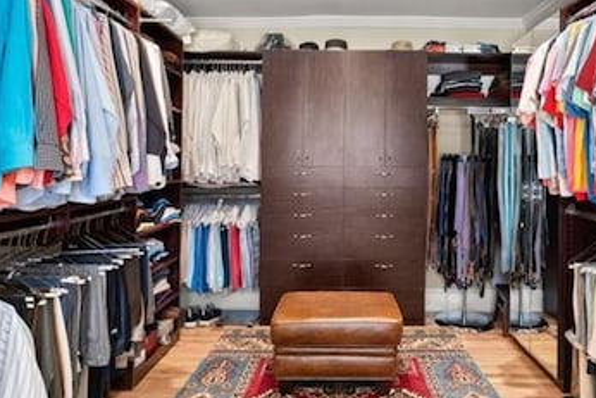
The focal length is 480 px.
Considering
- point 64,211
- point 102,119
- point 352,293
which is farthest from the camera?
point 352,293

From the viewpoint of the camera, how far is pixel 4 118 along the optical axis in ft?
4.69

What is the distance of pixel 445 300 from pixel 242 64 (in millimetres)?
2502

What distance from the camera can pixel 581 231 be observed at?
8.11 ft

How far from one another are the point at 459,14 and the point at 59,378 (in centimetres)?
351

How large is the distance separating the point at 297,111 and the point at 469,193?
4.61ft

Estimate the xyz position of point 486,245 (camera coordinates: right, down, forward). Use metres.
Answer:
(1.39, 0.33, 3.44)

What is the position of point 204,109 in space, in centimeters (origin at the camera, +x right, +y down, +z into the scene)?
(-69, -68, 364)

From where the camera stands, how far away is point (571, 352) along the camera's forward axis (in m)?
2.50

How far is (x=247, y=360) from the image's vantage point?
313cm

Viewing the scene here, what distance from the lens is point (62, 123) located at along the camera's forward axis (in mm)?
1654

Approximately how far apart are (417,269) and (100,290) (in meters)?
2.15

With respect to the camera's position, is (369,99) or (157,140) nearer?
(157,140)

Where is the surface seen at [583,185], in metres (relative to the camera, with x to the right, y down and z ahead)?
(1.24, -0.06, 1.98)

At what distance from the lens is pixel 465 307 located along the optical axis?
3815 mm

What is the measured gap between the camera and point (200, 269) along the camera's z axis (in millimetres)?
3795

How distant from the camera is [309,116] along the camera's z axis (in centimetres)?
350

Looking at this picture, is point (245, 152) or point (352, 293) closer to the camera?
point (352, 293)

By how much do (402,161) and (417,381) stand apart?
4.89ft

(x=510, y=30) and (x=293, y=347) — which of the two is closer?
(x=293, y=347)

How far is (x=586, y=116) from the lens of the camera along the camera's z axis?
1923 millimetres

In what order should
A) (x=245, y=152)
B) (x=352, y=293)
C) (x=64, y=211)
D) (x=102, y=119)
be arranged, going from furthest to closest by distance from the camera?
(x=245, y=152), (x=352, y=293), (x=64, y=211), (x=102, y=119)

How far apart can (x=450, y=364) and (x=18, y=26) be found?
2.75m
